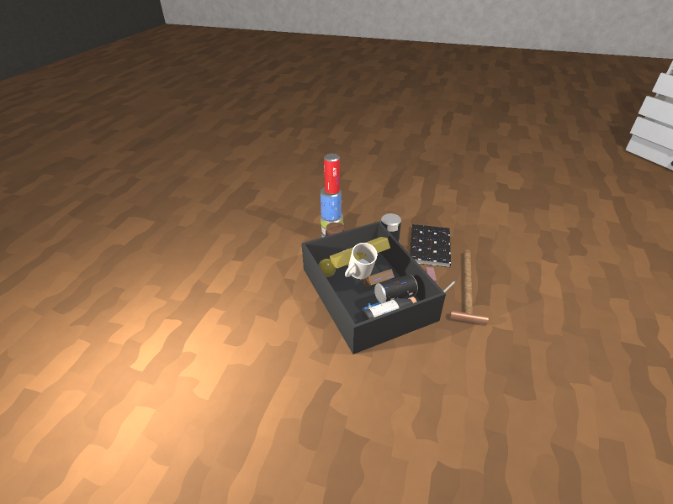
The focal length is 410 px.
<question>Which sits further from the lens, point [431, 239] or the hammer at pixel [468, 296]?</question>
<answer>point [431, 239]</answer>
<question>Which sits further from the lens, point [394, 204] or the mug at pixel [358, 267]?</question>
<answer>point [394, 204]</answer>
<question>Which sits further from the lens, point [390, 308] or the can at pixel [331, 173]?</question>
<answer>the can at pixel [331, 173]</answer>
